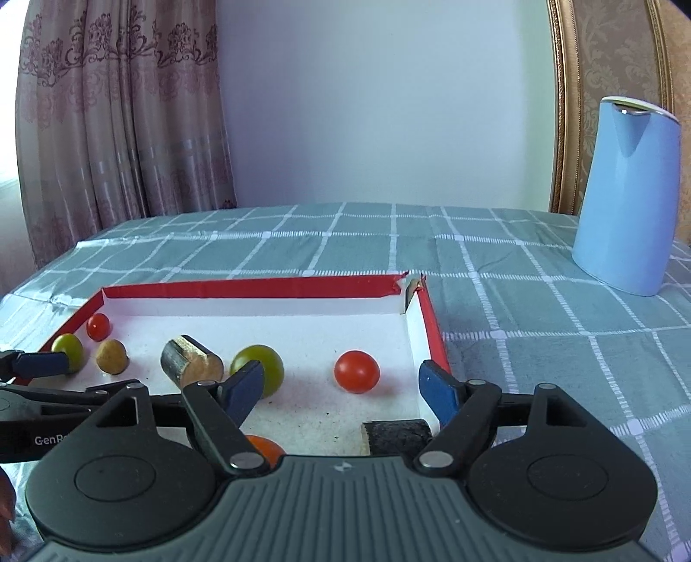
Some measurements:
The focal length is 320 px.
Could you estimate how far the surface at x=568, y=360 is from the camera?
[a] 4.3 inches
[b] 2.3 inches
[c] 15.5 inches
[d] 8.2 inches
d
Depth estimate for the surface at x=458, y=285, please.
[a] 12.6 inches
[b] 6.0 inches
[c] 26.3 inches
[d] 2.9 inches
a
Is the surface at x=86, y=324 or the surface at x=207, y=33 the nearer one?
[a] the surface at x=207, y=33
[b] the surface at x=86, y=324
b
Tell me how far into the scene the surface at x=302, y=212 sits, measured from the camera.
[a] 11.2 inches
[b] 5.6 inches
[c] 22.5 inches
c
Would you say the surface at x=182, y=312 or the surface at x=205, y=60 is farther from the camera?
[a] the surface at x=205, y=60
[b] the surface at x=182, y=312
a
